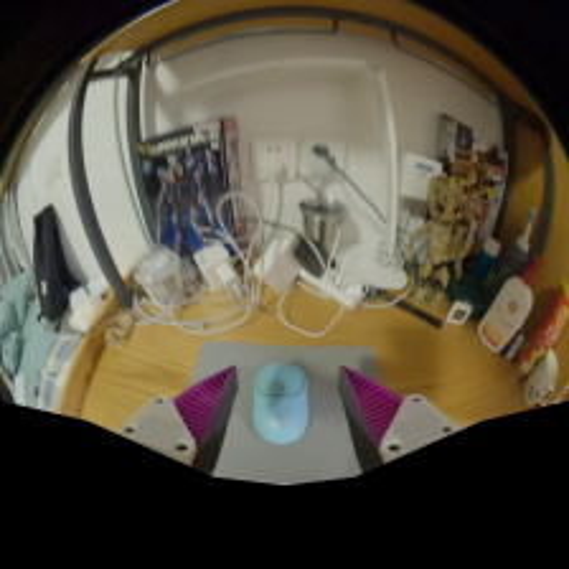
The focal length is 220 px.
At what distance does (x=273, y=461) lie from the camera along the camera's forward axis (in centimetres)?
19.2

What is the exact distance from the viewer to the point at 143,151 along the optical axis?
0.293 metres

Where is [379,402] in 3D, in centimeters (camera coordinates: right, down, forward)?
(5.2, 6.5, 10.1)

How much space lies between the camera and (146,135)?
333 millimetres

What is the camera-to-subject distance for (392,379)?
0.264m

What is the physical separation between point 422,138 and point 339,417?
0.512 m

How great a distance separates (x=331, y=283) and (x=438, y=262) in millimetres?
212

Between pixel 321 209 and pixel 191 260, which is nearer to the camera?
pixel 321 209

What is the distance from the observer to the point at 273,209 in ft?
1.477

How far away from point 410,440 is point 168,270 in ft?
1.273

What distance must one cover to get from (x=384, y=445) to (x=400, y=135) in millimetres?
473

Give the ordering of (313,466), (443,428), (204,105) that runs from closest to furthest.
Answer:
(443,428)
(313,466)
(204,105)

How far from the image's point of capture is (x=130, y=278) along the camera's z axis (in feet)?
1.343

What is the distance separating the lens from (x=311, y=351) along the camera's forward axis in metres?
0.309

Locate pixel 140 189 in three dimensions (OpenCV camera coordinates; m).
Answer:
(-0.302, -0.198, 0.361)

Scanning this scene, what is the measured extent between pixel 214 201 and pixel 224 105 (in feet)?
0.668

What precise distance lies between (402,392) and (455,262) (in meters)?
0.274

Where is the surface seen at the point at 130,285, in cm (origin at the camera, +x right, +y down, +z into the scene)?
(-34.0, 0.4, 40.4)

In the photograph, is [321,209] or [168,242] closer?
[321,209]

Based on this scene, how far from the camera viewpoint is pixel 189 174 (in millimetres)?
333

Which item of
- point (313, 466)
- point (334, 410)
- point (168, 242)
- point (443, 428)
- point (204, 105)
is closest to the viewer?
point (443, 428)

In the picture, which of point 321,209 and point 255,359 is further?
point 321,209

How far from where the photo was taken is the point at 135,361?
0.288m
